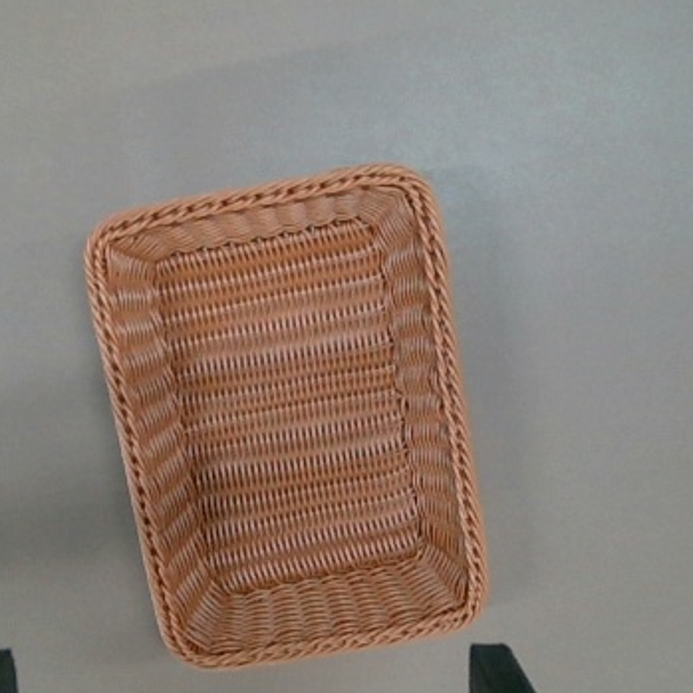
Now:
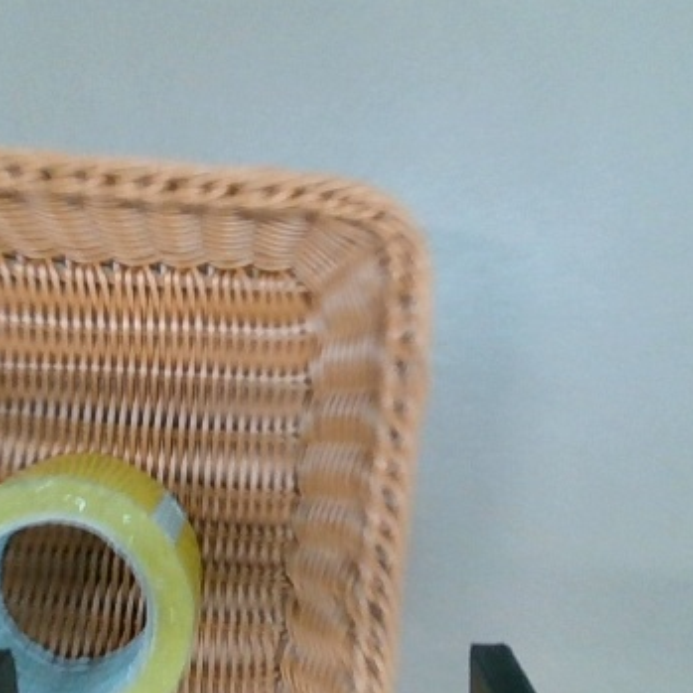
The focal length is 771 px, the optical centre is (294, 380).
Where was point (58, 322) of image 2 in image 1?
[236, 279]
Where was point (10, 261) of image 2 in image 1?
[201, 251]
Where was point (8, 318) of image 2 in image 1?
[208, 284]
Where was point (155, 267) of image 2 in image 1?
[282, 234]
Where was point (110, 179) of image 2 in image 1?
[258, 197]
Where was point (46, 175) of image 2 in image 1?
[225, 203]
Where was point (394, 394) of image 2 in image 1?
[433, 270]
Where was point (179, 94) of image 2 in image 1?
[269, 132]
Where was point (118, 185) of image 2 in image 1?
[263, 198]
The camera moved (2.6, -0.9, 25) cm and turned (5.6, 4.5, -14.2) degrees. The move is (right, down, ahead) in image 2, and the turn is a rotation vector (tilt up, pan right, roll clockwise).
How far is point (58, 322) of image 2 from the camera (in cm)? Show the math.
In image 1: (236, 279)
Lens distortion: small
Corrected for the turn = (236, 279) rotated by (-5.6, -4.5, 14.2) degrees = (193, 335)
Parallax in x = 193 - 58 = 135 px
Pixels from centre = 193 - 294 = -101 px
Depth = (focal length * move right - pixels from centre * move ahead) / parallax = (771 * 2.6 - (-101) * 25) / 135 = (2004.6 - (-2525)) / 135 = 4529.6 / 135 = 33.6 cm
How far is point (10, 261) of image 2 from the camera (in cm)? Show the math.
In image 1: (201, 251)
Lens distortion: small
Corrected for the turn = (201, 251) rotated by (-5.6, -4.5, 14.2) degrees = (166, 300)
Parallax in x = 166 - 10 = 156 px
Pixels from centre = 166 - 294 = -128 px
Depth = (focal length * move right - pixels from centre * move ahead) / parallax = (771 * 2.6 - (-128) * 25) / 156 = (2004.6 - (-3200)) / 156 = 5204.6 / 156 = 33.4 cm
